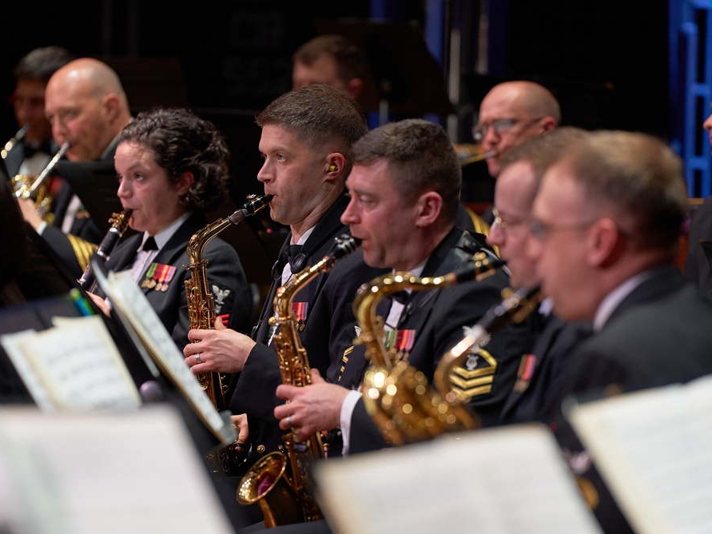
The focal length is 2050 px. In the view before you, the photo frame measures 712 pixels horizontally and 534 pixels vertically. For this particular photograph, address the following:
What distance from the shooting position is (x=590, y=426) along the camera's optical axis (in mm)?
3119

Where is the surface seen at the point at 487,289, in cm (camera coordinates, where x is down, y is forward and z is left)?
(6, 539, -35)

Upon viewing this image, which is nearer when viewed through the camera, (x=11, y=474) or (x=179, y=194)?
(x=11, y=474)

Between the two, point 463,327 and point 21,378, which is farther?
point 463,327

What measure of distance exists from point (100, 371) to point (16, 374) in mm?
160

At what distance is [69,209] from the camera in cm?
1063

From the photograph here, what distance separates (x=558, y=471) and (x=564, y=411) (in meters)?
0.56

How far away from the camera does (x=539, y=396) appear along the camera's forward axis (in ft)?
15.6

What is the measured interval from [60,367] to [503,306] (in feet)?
3.48

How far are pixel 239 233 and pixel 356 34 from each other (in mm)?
4321

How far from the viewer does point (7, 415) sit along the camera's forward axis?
3.06m

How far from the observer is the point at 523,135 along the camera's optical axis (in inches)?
413

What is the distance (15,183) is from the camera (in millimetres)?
10712

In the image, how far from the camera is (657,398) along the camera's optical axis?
3295 mm

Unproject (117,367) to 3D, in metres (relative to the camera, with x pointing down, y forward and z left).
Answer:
(0.20, 4.03, 0.47)

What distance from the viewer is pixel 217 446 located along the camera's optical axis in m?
5.51

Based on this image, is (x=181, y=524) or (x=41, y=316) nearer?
(x=181, y=524)

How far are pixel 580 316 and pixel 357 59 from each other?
27.4 feet

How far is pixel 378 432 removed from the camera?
5.14 m

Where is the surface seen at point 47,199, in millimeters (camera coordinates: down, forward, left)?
(-356, 10806, 1625)

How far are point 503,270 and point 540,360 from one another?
2.71 feet

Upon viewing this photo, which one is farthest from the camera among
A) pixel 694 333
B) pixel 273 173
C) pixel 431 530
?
pixel 273 173

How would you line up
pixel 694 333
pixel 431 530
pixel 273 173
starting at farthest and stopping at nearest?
pixel 273 173, pixel 694 333, pixel 431 530
